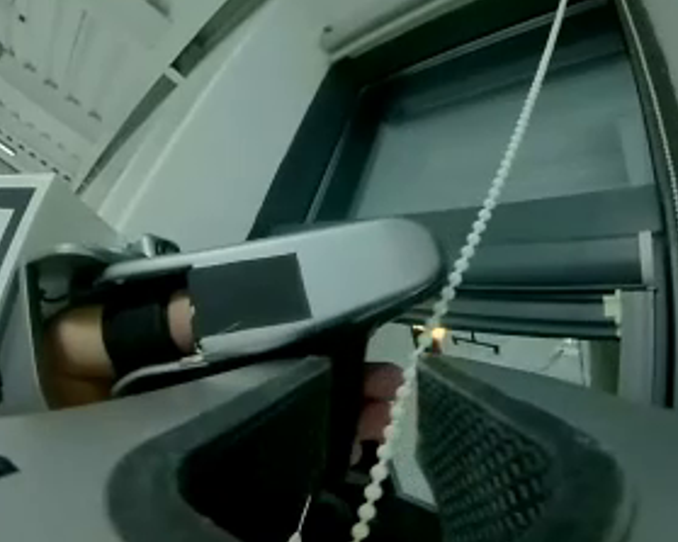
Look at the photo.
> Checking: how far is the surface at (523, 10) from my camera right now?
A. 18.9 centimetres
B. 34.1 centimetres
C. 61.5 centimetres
C
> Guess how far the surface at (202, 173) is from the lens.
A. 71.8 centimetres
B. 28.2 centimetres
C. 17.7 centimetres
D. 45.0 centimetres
A
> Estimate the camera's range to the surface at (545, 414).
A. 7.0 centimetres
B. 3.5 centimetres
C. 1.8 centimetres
A
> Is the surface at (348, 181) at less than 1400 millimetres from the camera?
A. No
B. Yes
B
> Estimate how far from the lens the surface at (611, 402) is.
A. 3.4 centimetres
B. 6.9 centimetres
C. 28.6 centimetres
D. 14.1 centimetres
B
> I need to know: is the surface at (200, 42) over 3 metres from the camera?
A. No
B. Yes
A
